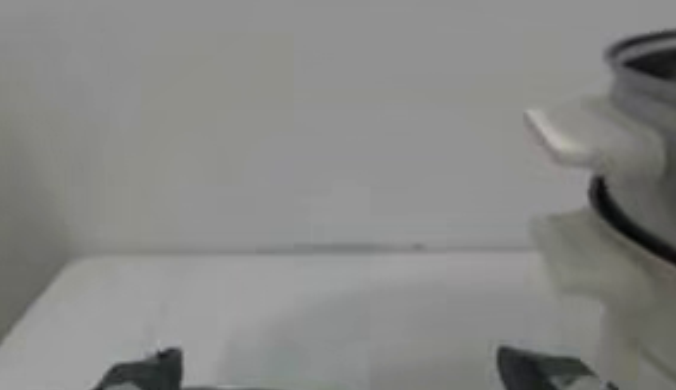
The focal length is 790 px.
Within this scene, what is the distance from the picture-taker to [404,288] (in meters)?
0.653

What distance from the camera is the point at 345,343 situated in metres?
0.570

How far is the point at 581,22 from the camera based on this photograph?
0.658 meters

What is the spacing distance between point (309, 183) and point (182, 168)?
116 millimetres

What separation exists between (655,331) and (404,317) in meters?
0.273

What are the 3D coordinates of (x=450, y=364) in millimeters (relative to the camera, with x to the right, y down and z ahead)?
(75, 115, 539)

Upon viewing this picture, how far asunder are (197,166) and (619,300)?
443 mm

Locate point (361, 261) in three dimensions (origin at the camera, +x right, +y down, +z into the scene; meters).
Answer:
(0.020, 0.059, 0.703)

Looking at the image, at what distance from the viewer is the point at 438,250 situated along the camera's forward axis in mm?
721

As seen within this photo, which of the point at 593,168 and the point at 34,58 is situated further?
the point at 34,58

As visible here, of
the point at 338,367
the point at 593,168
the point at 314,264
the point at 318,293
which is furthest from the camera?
the point at 314,264

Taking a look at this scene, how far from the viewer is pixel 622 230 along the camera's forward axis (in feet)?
1.166

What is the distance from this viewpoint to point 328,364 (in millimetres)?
541

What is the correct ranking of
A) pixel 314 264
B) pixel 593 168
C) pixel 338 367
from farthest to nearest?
pixel 314 264 > pixel 338 367 > pixel 593 168

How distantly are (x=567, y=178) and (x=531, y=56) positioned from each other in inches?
4.49

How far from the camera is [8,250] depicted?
0.740 meters

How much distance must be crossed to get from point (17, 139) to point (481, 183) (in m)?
0.422

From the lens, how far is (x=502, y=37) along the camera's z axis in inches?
26.10

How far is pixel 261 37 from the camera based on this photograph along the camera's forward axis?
667mm

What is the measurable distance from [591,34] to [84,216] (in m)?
0.479

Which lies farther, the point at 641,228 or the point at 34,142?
the point at 34,142

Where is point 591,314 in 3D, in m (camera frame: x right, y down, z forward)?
(0.190, 0.090, 0.602)

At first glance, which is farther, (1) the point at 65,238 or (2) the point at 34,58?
(1) the point at 65,238
